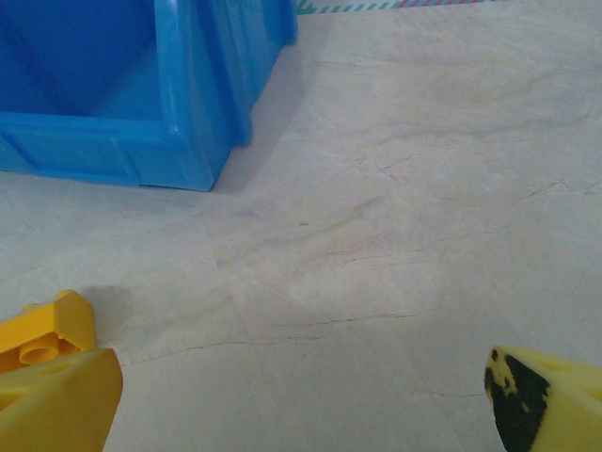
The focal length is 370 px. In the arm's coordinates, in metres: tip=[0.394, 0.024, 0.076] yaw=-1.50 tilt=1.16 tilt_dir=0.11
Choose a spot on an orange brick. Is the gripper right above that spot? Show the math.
Orange brick: pixel (43, 334)
Spot straight below the gripper: (315, 424)
Gap right in the picture ≈ -0.102 m
Gap up in the picture ≈ 0.026 m
Picture right, in the arm's axes = (cos(yaw), sin(yaw)) = (cos(-1.50), sin(-1.50)) = (0.071, -0.997)
Picture up, in the arm's axes = (-sin(yaw), cos(yaw)) = (0.997, 0.071)
Move = gap right · picture right + gap up · picture up = -0.102 · (0.071, -0.997) + 0.026 · (0.997, 0.071) = (0.019, 0.104) m
Target = tip + move = (0.394, 0.024) + (0.019, 0.104) = (0.413, 0.128) m
Length of the move = √(0.019² + 0.104²) = 0.106 m
Lined up (within 0.02 m)? 0.106 ≥ 0.02, so no
